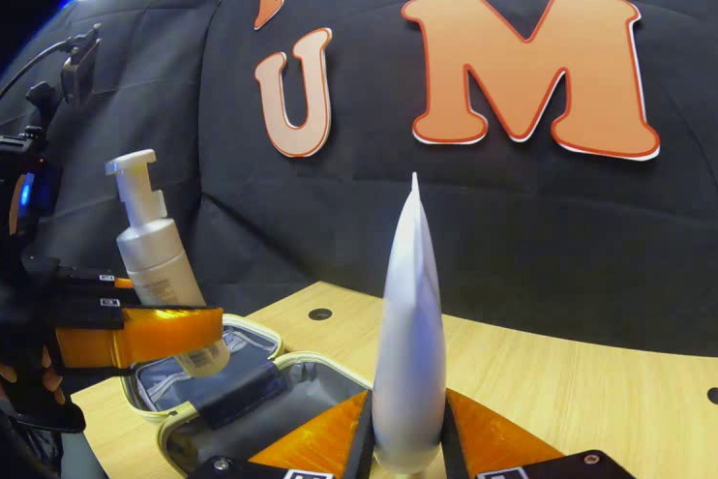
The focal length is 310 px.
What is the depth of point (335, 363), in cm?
41.5
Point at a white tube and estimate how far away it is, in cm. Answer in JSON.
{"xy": [408, 386], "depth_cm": 9.9}
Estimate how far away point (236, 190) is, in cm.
78.9
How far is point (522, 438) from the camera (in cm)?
8.9
